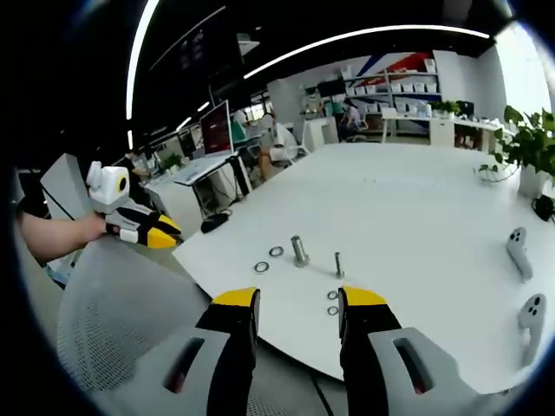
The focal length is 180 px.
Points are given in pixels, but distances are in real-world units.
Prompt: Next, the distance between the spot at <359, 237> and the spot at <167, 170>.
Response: 130.7 inches

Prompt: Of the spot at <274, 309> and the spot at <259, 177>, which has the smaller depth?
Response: the spot at <274, 309>

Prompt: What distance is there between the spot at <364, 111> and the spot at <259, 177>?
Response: 157.6 inches

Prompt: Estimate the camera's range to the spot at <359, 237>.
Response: 15.3 inches

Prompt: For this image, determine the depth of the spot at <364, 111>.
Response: 184.4 inches

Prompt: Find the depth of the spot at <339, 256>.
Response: 11.5 inches

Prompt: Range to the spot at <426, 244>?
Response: 12.1 inches

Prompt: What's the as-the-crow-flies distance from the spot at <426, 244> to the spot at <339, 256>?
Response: 8.0 inches

